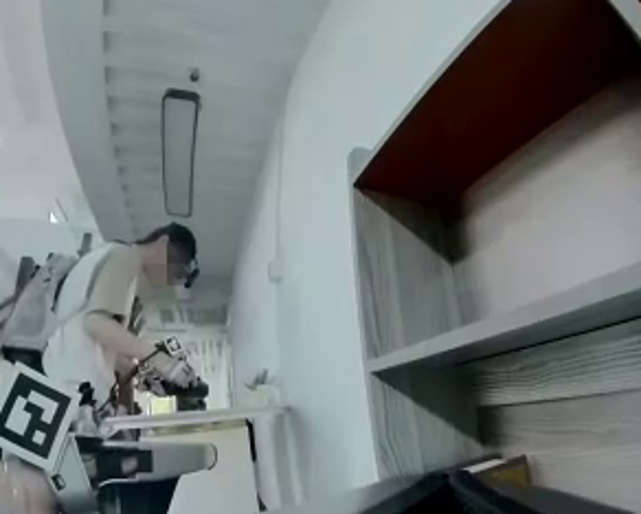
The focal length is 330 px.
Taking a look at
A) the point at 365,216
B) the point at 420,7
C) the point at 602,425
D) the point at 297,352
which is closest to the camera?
the point at 602,425

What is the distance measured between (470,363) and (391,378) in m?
0.09

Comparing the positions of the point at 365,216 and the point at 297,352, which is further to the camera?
the point at 297,352

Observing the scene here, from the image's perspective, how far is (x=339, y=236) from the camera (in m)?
0.83

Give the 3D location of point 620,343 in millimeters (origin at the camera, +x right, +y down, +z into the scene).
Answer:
(213, 59, 168)

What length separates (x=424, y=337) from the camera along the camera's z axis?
1.100 feet

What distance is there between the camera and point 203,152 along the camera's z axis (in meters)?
2.66

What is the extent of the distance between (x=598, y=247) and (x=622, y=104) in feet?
0.44

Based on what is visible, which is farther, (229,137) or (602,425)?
(229,137)

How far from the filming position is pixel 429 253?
0.39 meters

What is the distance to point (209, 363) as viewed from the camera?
5135 mm

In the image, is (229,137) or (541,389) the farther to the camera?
(229,137)

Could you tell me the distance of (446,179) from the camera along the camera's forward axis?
37.1 cm

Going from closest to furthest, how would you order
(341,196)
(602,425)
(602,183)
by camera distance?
(602,425)
(602,183)
(341,196)

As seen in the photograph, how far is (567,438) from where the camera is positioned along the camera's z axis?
0.20m

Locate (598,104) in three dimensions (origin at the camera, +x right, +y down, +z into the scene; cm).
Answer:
(23.7, -15.5, 22.5)

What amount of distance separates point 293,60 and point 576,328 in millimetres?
2191

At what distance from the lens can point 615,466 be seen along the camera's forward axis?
0.16m

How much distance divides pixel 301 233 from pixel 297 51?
133.3cm

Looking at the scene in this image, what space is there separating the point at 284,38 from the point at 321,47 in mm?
590

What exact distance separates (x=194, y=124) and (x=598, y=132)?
80.90 inches

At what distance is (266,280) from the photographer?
181.7cm

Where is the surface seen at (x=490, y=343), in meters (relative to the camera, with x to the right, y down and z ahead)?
(0.109, 0.056, 0.192)
